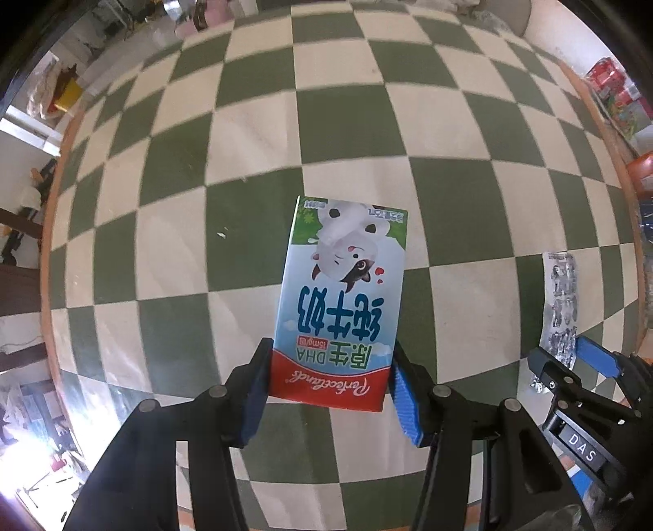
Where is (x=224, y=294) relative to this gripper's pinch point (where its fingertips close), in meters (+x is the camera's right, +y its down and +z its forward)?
(-0.069, -0.024, 0.024)

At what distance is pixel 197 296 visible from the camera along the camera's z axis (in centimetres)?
15.6

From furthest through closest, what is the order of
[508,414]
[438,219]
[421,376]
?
[438,219], [421,376], [508,414]

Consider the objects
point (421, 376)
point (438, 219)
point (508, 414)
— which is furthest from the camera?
point (438, 219)

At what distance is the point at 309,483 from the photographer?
14.4 cm

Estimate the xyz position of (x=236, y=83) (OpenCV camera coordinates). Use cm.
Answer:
(-8.4, -17.9, 16.7)

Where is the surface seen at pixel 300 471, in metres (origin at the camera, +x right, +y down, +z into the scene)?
(-0.021, 0.143, 0.145)

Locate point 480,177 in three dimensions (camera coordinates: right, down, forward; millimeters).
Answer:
(114, -76, 153)

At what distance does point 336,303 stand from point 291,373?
3.7cm

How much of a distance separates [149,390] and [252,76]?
0.290 m

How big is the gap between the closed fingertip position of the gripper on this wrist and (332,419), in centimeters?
6.1

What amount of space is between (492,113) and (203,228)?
0.267m

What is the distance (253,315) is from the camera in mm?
154

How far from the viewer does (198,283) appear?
6.16 inches

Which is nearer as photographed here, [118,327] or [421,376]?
[421,376]

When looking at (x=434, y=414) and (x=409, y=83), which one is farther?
(x=409, y=83)

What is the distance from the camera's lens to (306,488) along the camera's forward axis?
5.66 inches

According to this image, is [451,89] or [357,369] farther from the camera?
[451,89]

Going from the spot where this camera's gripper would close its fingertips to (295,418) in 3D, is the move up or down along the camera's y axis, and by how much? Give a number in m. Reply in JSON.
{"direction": "down", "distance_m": 0.058}

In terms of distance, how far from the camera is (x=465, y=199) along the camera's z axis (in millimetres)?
152

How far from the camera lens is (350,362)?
10.4cm

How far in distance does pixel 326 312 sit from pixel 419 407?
54 millimetres

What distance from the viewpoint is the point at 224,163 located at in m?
0.161

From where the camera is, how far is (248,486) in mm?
146

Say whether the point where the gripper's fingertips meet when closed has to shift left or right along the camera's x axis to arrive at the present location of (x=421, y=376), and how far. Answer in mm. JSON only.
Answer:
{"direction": "right", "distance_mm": 38}

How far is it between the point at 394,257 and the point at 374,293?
0.018 m
